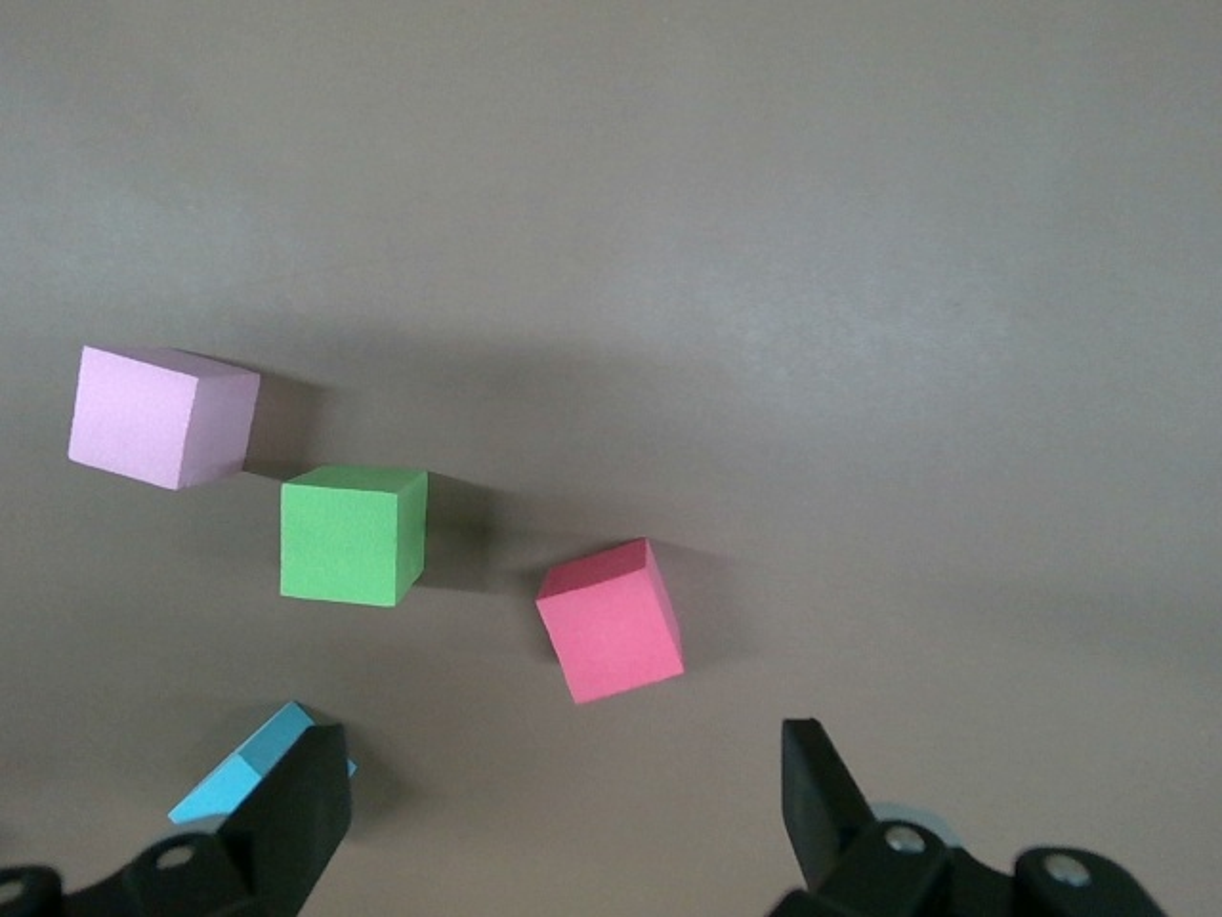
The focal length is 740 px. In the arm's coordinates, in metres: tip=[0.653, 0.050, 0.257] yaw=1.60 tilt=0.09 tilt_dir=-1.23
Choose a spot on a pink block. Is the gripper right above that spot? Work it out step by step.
Pink block: pixel (604, 602)
Spot straight below the gripper: (631, 501)
Error right in the image ≈ -0.011 m
Error up in the image ≈ -0.040 m
Image right, in the arm's axes = (cos(yaw), sin(yaw)) = (cos(1.60), sin(1.60)) = (-0.029, 1.000)
Image up, in the arm's axes = (-sin(yaw), cos(yaw)) = (-1.000, -0.029)
Move = error right · image right + error up · image up = -0.011 · (-0.029, 1.000) + (-0.040) · (-1.000, -0.029) = (0.040, -0.010) m
Goal = tip + move = (0.653, 0.050) + (0.040, -0.010) = (0.693, 0.040) m
Length of the move = √(0.040² + (-0.010)²) = 0.041 m
Lined up (within 0.02 m)? 0.041 ≥ 0.02, so no
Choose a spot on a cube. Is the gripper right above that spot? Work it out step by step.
Cube: pixel (235, 778)
Spot straight below the gripper: (631, 501)
Error right in the image ≈ -0.213 m
Error up in the image ≈ -0.142 m
Image right, in the arm's axes = (cos(yaw), sin(yaw)) = (cos(1.60), sin(1.60)) = (-0.029, 1.000)
Image up, in the arm's axes = (-sin(yaw), cos(yaw)) = (-1.000, -0.029)
Move = error right · image right + error up · image up = -0.213 · (-0.029, 1.000) + (-0.142) · (-1.000, -0.029) = (0.148, -0.209) m
Goal = tip + move = (0.653, 0.050) + (0.148, -0.209) = (0.801, -0.159) m
Length of the move = √(0.148² + (-0.209)²) = 0.256 m
Lined up (within 0.02 m)? 0.256 ≥ 0.02, so no
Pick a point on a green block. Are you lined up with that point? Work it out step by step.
Green block: pixel (350, 516)
Spot straight below the gripper: (631, 501)
Error right in the image ≈ -0.139 m
Error up in the image ≈ 0.003 m
Image right, in the arm's axes = (cos(yaw), sin(yaw)) = (cos(1.60), sin(1.60)) = (-0.029, 1.000)
Image up, in the arm's axes = (-sin(yaw), cos(yaw)) = (-1.000, -0.029)
Move = error right · image right + error up · image up = -0.139 · (-0.029, 1.000) + 0.003 · (-1.000, -0.029) = (0.001, -0.139) m
Goal = tip + move = (0.653, 0.050) + (0.001, -0.139) = (0.654, -0.089) m
Length of the move = √(0.001² + (-0.139)²) = 0.139 m
Lined up (within 0.02 m)? 0.139 ≥ 0.02, so no
